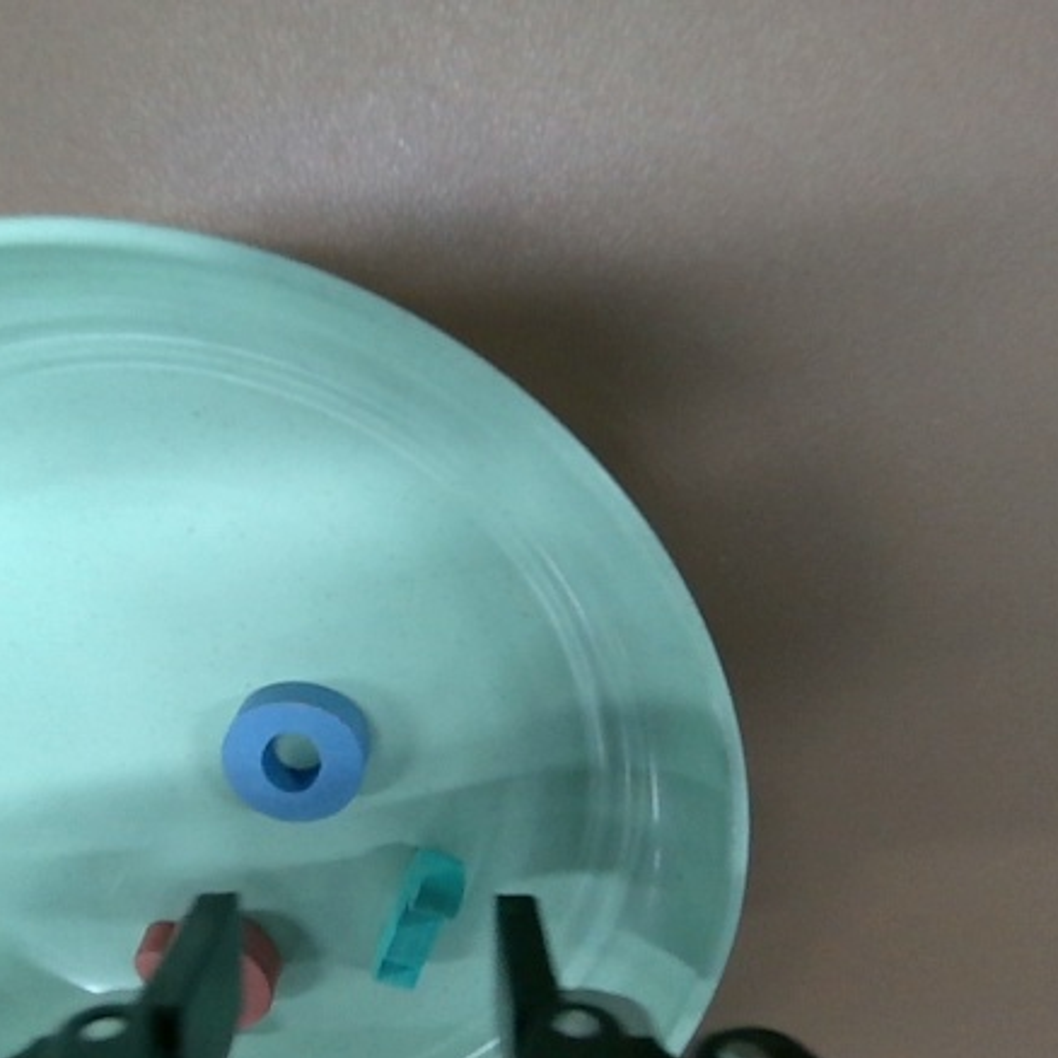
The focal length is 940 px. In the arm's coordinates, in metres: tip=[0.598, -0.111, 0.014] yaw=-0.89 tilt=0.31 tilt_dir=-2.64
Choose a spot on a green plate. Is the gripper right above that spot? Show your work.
Green plate: pixel (10, 493)
Where the gripper would land: (370, 899)
Offset right in the image ~ -0.054 m
Offset up in the image ~ 0.079 m
Image right, in the arm's axes = (cos(yaw), sin(yaw)) = (cos(-0.89), sin(-0.89)) = (0.629, -0.777)
Image up, in the arm's axes = (-sin(yaw), cos(yaw)) = (0.777, 0.629)
Move = offset right * image right + offset up * image up = -0.054 * (0.629, -0.777) + 0.079 * (0.777, 0.629) = (0.027, 0.092) m
Target = tip + move = (0.598, -0.111) + (0.027, 0.092) = (0.625, -0.019) m
Distance to move = sqrt(0.027**2 + 0.092**2) = 0.096 m
Lined up (within 0.02 m)? 0.096 >= 0.02, so no
